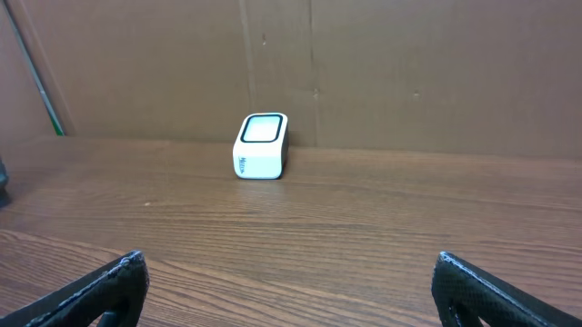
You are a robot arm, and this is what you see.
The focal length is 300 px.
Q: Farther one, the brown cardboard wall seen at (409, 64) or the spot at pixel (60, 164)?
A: The spot at pixel (60, 164)
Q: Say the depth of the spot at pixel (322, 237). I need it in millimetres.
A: 385 mm
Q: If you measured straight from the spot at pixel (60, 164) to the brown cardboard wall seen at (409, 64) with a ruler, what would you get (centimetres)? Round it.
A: 80 cm
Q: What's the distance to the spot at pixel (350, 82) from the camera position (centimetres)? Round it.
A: 58 cm
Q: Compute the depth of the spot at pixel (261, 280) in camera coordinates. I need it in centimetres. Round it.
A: 33 cm
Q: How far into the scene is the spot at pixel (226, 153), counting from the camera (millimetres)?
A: 669 mm
